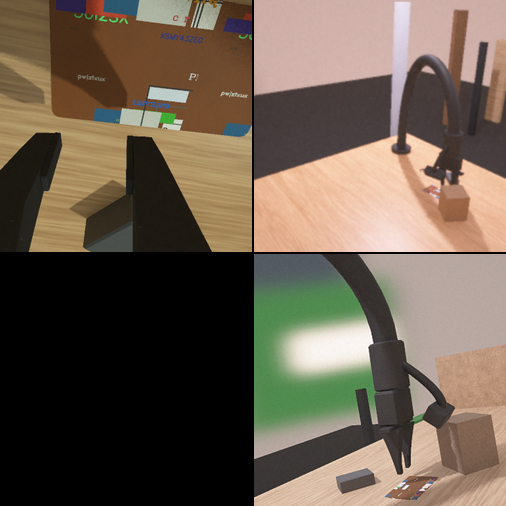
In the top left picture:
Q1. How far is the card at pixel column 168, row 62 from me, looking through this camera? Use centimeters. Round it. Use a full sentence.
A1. The card at pixel column 168, row 62 has a depth from the camera of 10 centimeters.

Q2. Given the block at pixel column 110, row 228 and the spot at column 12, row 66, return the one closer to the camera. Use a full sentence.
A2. The nearer to the camera, of the block at pixel column 110, row 228 and the spot at column 12, row 66, is the spot at column 12, row 66.

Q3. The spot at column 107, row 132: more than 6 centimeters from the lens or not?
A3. Yes.

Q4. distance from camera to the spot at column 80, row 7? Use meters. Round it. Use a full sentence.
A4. From the viewpoint of this photo, the spot at column 80, row 7 is 0.09 meters away.

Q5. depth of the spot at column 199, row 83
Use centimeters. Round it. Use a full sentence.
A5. The z-distance from the camera to the spot at column 199, row 83 is 11 centimeters.

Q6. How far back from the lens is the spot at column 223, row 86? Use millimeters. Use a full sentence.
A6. From the viewpoint of this photo, the spot at column 223, row 86 is 111 millimeters away.

